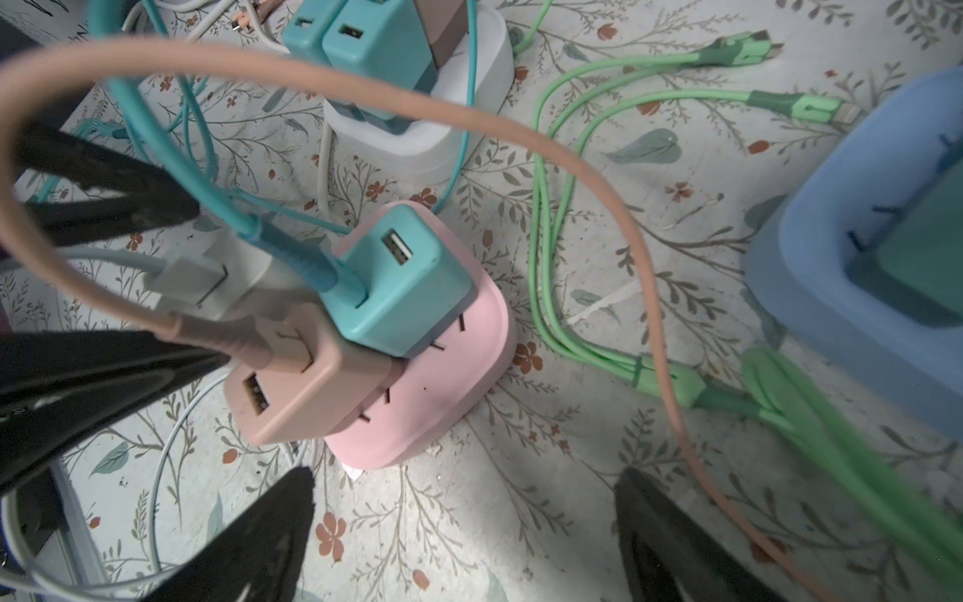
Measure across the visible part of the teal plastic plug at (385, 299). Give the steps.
Real size: about 3.9 cm
Opposite edges: (345, 338), (444, 245)
Size in pixels = sqrt((444 - 345)^2 + (338 - 245)^2) = 136 px
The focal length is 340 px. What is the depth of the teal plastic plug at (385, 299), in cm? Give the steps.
Depth = focal length * real size / size in pixels = 340 * 3.9 / 136 = 9.8 cm
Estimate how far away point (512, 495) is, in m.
0.14
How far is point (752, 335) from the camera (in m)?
0.14
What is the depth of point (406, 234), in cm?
10.3
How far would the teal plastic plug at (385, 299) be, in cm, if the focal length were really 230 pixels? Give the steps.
Depth = focal length * real size / size in pixels = 230 * 3.9 / 136 = 6.6 cm
